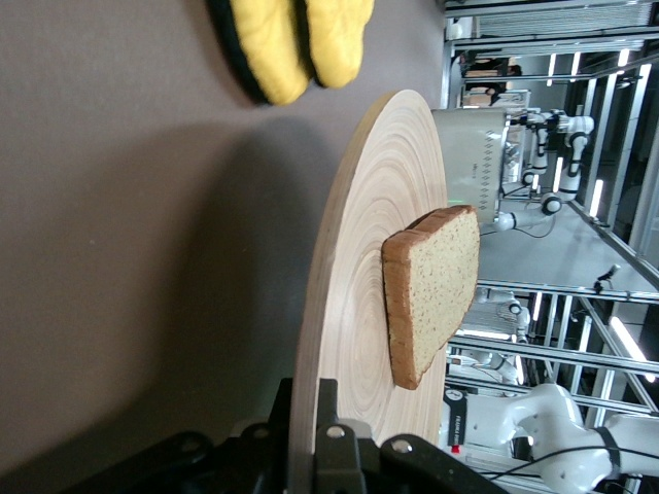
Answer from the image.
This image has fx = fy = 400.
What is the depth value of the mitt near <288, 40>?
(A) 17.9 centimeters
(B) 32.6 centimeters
A
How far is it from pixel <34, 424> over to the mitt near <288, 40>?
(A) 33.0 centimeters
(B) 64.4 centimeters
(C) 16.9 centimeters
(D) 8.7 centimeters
C
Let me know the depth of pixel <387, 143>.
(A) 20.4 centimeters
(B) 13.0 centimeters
A
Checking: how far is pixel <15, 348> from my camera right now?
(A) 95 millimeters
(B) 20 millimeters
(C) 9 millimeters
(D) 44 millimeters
A
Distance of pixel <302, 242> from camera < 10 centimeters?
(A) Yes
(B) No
B
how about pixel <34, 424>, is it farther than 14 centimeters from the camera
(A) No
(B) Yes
A
